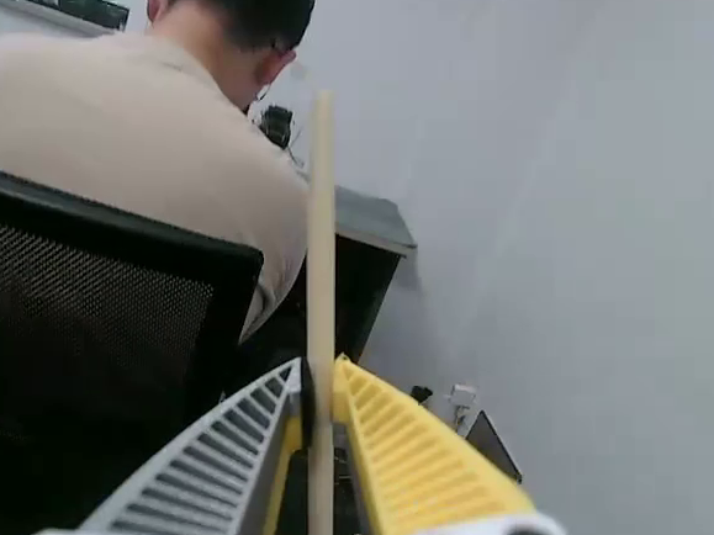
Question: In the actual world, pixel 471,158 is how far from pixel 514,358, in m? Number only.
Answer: 0.7

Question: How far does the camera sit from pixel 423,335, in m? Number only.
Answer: 2.0

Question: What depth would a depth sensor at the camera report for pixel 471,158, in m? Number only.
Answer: 1.8

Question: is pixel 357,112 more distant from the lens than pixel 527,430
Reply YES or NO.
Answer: YES

